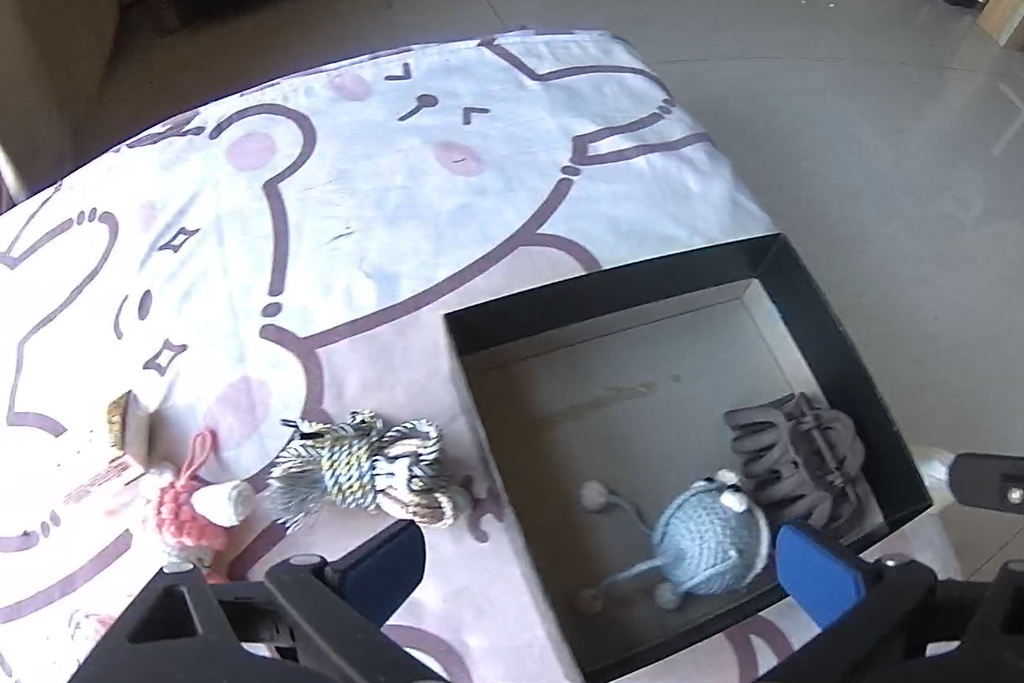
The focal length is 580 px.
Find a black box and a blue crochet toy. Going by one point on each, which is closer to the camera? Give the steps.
Black box: pixel (608, 376), depth ≈ 33.4 cm
Blue crochet toy: pixel (712, 538), depth ≈ 25.4 cm
Compare the depths: 25.4 < 33.4
Closer: blue crochet toy
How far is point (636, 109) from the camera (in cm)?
44.9
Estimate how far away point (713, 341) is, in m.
0.356
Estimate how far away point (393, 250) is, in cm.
35.3
